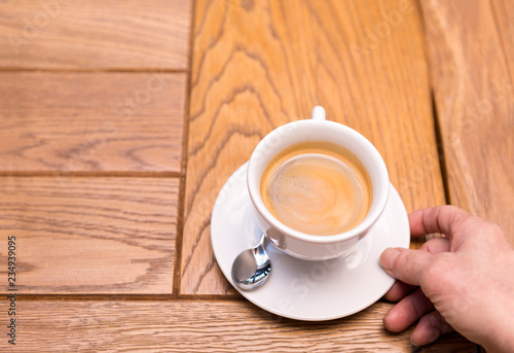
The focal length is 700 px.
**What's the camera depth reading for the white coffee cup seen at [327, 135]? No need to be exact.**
47 cm.

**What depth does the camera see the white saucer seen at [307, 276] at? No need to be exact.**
47 cm.

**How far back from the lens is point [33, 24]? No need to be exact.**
59 cm.

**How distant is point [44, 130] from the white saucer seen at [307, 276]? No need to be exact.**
24 cm.

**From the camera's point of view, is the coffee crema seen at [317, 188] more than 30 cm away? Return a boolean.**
True

